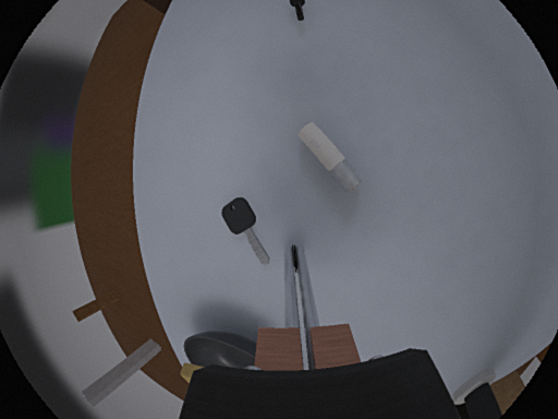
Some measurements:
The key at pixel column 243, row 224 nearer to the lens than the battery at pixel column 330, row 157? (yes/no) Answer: No
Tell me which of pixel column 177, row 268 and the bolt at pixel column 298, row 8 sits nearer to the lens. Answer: The bolt at pixel column 298, row 8
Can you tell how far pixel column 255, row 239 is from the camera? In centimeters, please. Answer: 14.6 centimeters
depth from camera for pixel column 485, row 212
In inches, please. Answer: 3.5 inches
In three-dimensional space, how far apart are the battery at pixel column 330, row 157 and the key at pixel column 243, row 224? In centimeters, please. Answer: 8.2 centimeters
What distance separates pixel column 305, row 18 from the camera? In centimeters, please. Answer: 10.6 centimeters
